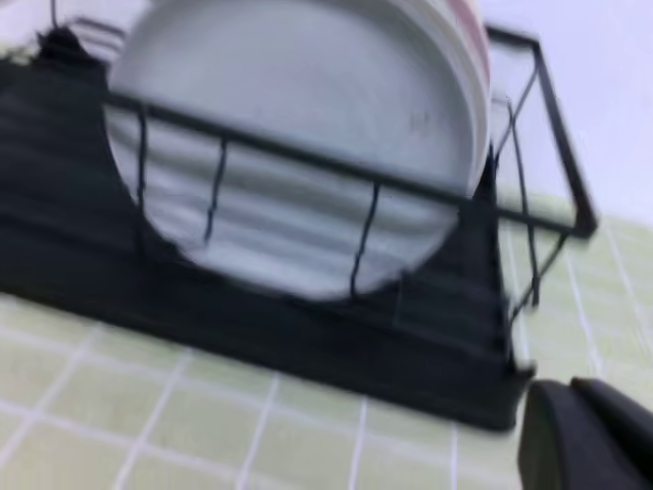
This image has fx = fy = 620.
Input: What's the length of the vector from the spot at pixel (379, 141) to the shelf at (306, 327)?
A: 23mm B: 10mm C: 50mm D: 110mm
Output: D
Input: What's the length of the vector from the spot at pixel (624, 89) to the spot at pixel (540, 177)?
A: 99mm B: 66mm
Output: A
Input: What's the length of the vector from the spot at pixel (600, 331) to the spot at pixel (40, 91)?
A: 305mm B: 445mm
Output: B
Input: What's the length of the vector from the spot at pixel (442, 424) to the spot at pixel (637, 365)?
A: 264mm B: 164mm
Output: B
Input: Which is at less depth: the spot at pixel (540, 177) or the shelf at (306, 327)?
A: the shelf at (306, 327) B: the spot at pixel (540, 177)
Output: A
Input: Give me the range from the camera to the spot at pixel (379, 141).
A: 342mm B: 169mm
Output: A
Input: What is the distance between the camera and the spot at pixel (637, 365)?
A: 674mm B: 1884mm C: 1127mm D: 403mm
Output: D
